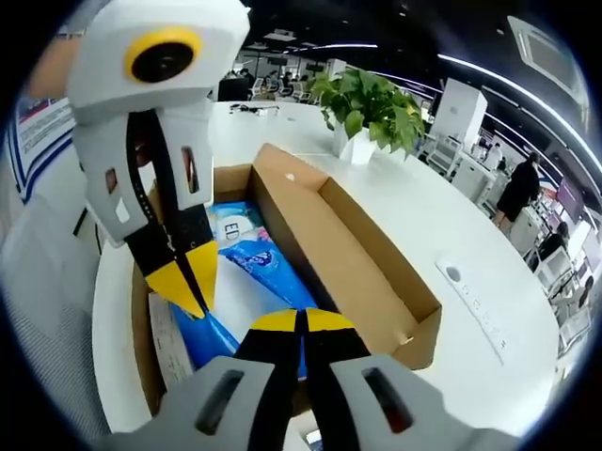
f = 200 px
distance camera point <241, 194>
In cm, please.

30 cm

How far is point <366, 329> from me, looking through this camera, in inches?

5 in

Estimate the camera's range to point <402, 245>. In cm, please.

34 cm

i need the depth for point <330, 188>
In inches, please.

14 in

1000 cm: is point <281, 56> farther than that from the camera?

no

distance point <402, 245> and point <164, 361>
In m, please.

0.39 m

